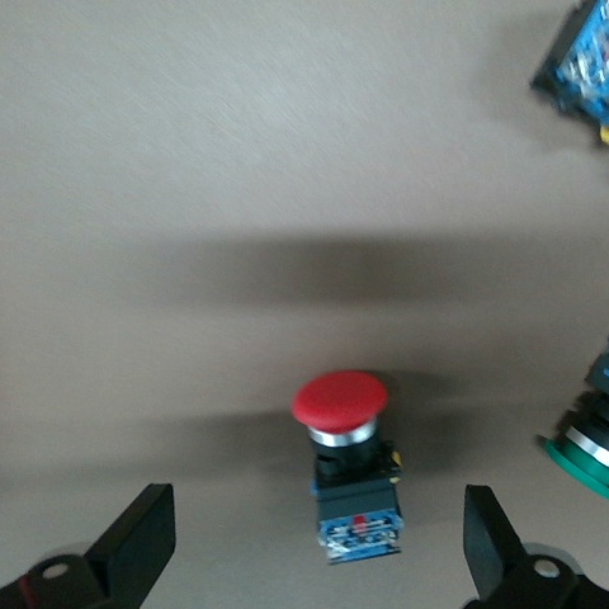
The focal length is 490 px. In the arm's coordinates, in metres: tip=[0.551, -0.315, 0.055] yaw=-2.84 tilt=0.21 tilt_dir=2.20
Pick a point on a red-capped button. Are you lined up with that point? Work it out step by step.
Red-capped button: at (338, 402)
Where the gripper would land: (319, 441)
Error right in the picture: about 0.008 m
Error up in the picture: about 0.014 m
Picture right, in the arm's axes = (cos(yaw), sin(yaw)) = (cos(-2.84), sin(-2.84)) = (-0.955, -0.297)
Picture up, in the arm's axes = (-sin(yaw), cos(yaw)) = (0.297, -0.955)
Move = error right * picture right + error up * picture up = 0.008 * (-0.955, -0.297) + 0.014 * (0.297, -0.955) = (-0.003, -0.016) m
Goal = tip + move = (0.551, -0.315) + (-0.003, -0.016) = (0.548, -0.331) m
Distance to move = sqrt((-0.003)^2 + (-0.016)^2) = 0.016 m
Lined up (within 0.02 m)? 0.016 < 0.02, so yes
